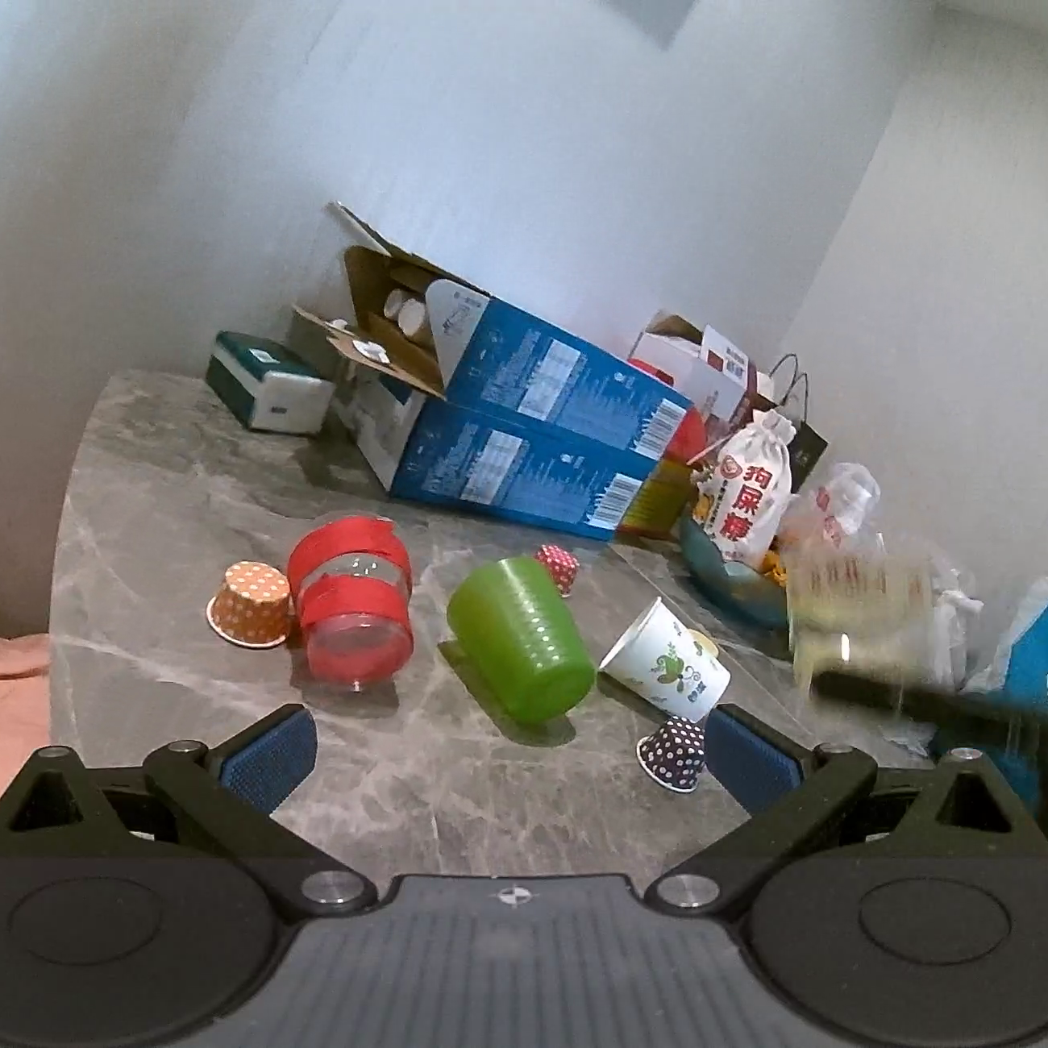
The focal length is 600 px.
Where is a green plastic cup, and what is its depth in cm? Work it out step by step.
Position in the image: (510, 620)
Edge pixels: (481, 566), (561, 713)
Apparent size = √((561 - 481)² + (713 - 566)²) = 167 px
Real size ≈ 9.8 cm
Depth = focal length × real size / apparent size = 600 × 9.8 / 167 = 35.2 cm
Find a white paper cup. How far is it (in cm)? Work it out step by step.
Position in the image: (659, 660)
Edge pixels: (643, 696), (696, 640)
Apparent size = √((696 - 643)² + (696 - 640)²) = 77 px
Real size ≈ 5.4 cm
Depth = focal length × real size / apparent size = 600 × 5.4 / 77 = 42.1 cm
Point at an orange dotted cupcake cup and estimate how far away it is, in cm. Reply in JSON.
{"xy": [247, 613], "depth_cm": 28.6}
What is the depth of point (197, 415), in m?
0.502
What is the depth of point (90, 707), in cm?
20.9
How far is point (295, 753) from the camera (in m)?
0.122
